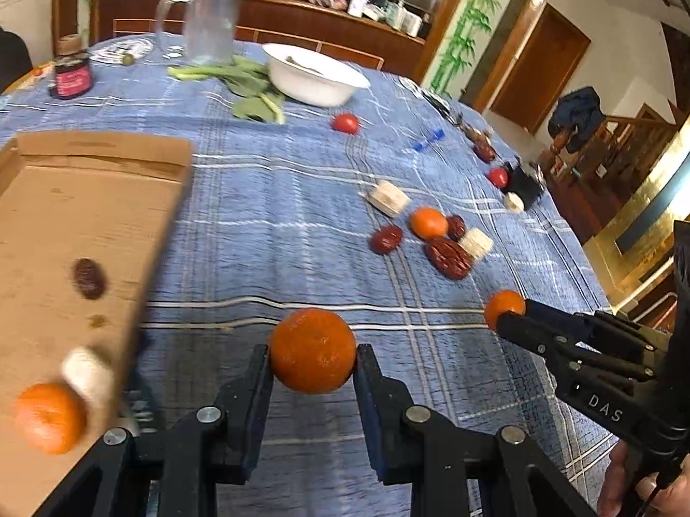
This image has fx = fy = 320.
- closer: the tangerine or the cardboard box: The tangerine.
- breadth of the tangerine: 0.030 meters.
